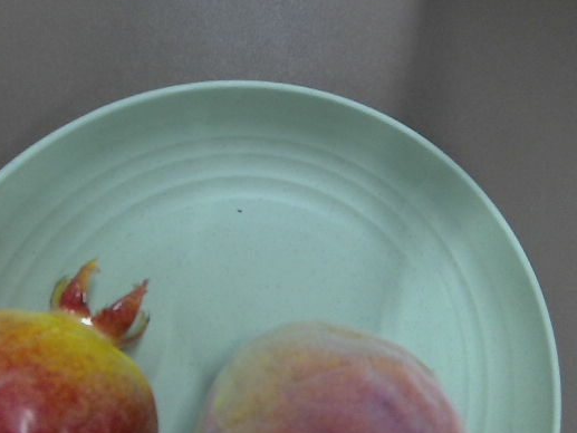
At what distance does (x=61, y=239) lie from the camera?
0.585 ft

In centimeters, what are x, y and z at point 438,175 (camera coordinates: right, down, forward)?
(5.6, -1.5, 19.4)

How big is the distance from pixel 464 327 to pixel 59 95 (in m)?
0.18

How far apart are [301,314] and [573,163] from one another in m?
0.14

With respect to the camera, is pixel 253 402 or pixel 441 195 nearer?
pixel 253 402

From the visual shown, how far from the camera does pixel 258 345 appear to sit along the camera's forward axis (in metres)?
0.17

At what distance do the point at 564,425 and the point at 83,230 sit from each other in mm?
219

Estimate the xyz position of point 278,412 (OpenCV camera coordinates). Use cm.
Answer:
(-0.3, 5.4, 14.4)

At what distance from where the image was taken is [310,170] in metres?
0.20

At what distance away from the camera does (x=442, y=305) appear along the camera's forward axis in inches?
8.26

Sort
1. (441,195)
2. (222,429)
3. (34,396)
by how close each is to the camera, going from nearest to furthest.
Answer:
(34,396)
(222,429)
(441,195)

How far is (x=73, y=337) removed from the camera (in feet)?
0.47

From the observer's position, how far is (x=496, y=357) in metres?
0.21

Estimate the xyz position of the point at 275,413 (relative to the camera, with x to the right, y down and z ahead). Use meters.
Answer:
(-0.004, 0.054, 0.144)

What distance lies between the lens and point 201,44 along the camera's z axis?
0.20 meters

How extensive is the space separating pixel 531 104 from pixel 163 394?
0.643 feet

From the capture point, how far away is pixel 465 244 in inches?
7.98

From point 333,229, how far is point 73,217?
96mm

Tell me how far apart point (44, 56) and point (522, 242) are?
0.21 metres

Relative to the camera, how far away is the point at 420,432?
15.5 centimetres

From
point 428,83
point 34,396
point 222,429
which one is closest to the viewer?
point 34,396

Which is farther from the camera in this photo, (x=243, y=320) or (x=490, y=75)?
(x=490, y=75)
